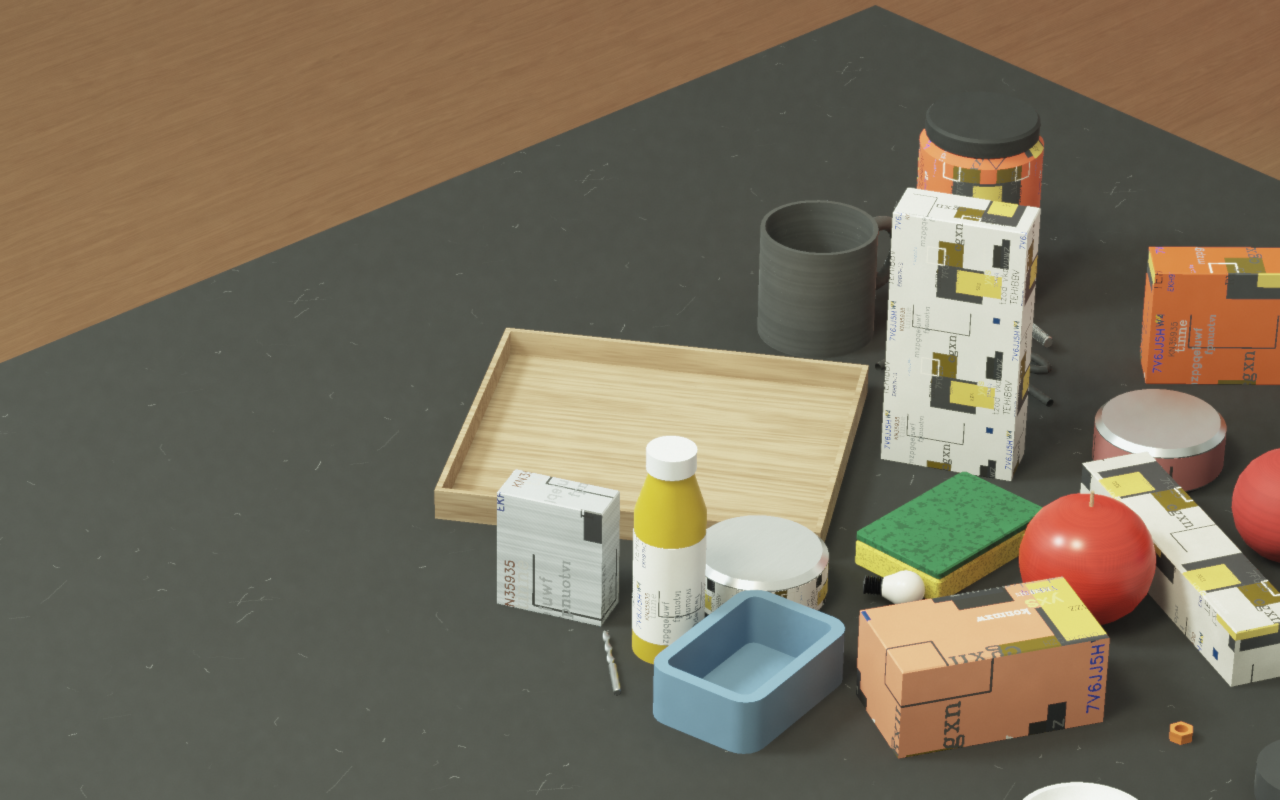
Q: Give me the direct distance from the bulb seen at (896, 587) to the box seen at (558, 547).
A: The segment joining the bulb seen at (896, 587) and the box seen at (558, 547) has a length of 0.21 meters.
Q: Give me the direct distance from point (287, 567) to the bottle seen at (668, 548).
A: The segment joining point (287, 567) and the bottle seen at (668, 548) has a length of 0.27 meters.
Q: Give me the direct distance from point (297, 364) to point (1149, 280).
A: The segment joining point (297, 364) and point (1149, 280) has a length of 0.58 meters.
Q: Give me the direct distance from point (948, 525) to point (1108, 590).
A: The segment joining point (948, 525) and point (1108, 590) has a length of 0.14 meters.
Q: Give me the direct distance from point (103, 693) to point (1245, 667).
A: The segment joining point (103, 693) and point (1245, 667) has a length of 0.68 meters.
Q: What's the z-distance of the bottle seen at (668, 548) from the camera?
A: In this image, the depth of the bottle seen at (668, 548) is roughly 2.57 meters.
